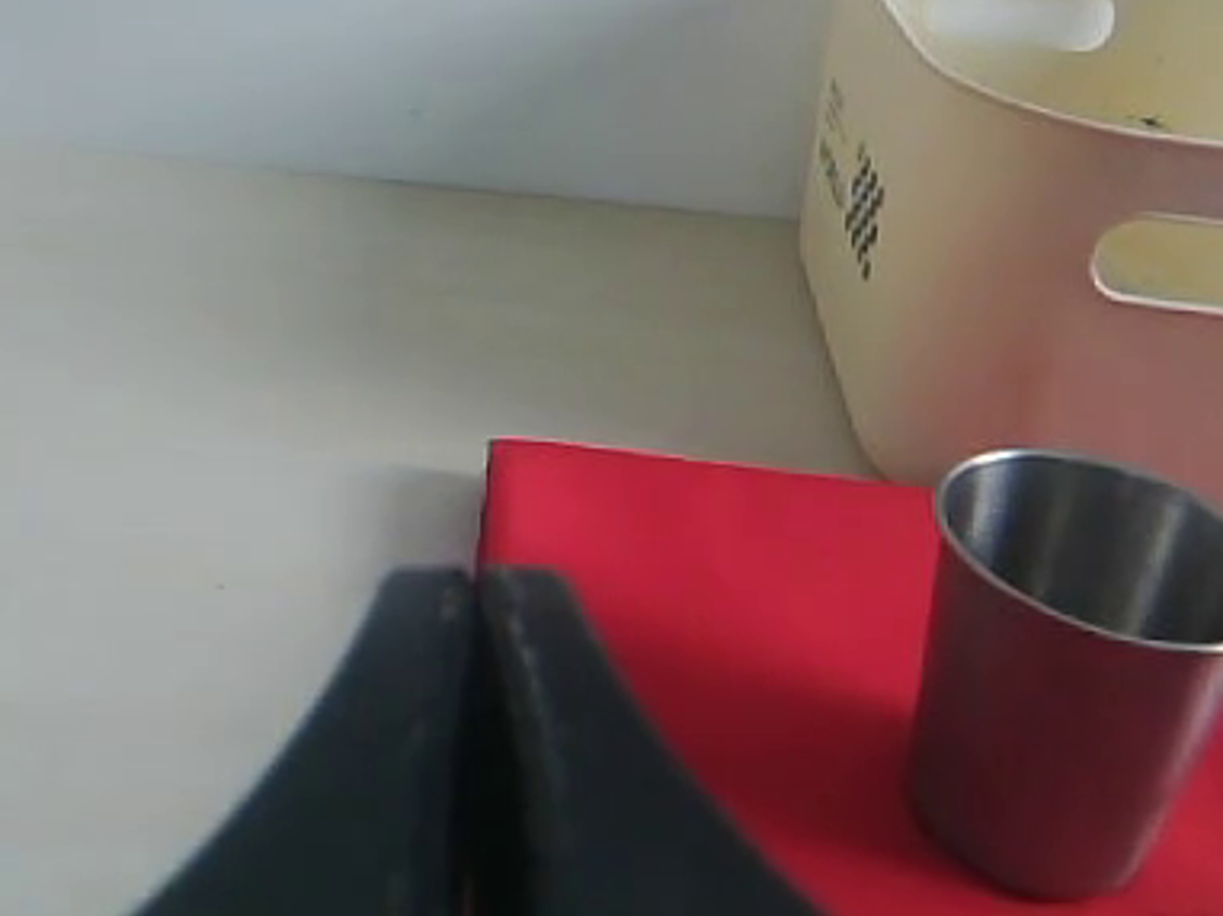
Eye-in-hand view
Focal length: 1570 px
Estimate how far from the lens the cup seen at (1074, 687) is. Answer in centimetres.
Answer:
The camera is 33.0 centimetres from the cup seen at (1074, 687).
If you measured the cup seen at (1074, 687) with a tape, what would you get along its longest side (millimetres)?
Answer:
Best guess, 100 millimetres.
